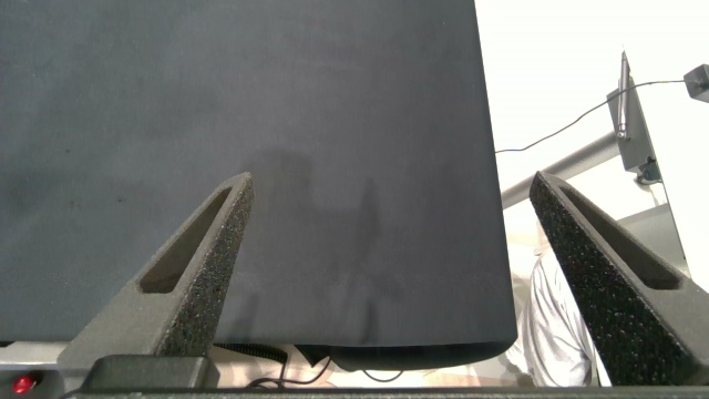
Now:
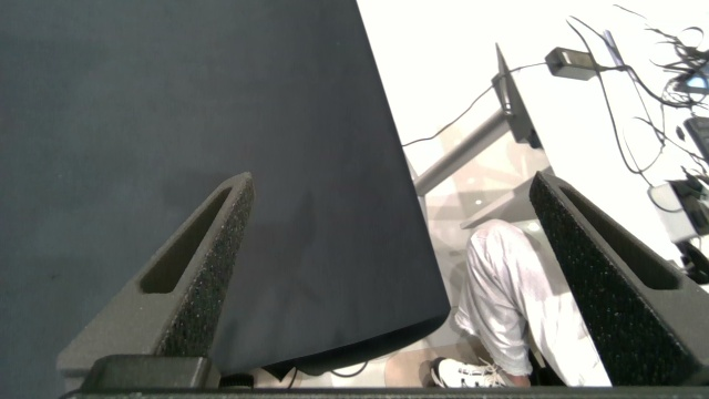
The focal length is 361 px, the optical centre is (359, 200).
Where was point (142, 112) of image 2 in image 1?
[233, 59]
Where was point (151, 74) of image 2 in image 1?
[249, 24]
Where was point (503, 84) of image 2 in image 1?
[622, 101]
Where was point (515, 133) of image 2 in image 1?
[626, 159]
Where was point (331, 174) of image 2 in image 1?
[410, 158]
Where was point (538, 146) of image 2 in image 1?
[655, 179]
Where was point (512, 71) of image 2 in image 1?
[638, 86]
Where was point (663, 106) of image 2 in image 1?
out of view
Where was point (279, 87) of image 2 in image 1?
[373, 57]
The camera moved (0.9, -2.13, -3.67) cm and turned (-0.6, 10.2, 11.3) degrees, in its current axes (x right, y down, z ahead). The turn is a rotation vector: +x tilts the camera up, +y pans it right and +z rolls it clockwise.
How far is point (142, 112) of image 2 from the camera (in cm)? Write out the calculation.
Match in image 1: (233, 59)
Lens distortion: small
Corrected for the turn = (233, 59) rotated by (0.6, -10.2, -11.3) degrees = (126, 78)
Disparity in y = 78 - 112 = -34 px
Pixels from centre = 78 - 200 = -122 px
Depth = (focal length * move down - pixels from centre * move ahead) / disparity = (361 * (-2.13) - (-122) * (-3.67)) / (-34) = (-768.93 - 447.74) / (-34) = -1216.67 / (-34) = 35.8 cm
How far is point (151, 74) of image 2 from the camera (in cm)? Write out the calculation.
Match in image 1: (249, 24)
Lens distortion: small
Corrected for the turn = (249, 24) rotated by (0.6, -10.2, -11.3) degrees = (136, 38)
Disparity in y = 38 - 74 = -36 px
Pixels from centre = 38 - 200 = -162 px
Depth = (focal length * move down - pixels from centre * move ahead) / disparity = (361 * (-2.13) - (-162) * (-3.67)) / (-36) = (-768.93 - 594.54) / (-36) = -1363.47 / (-36) = 37.9 cm
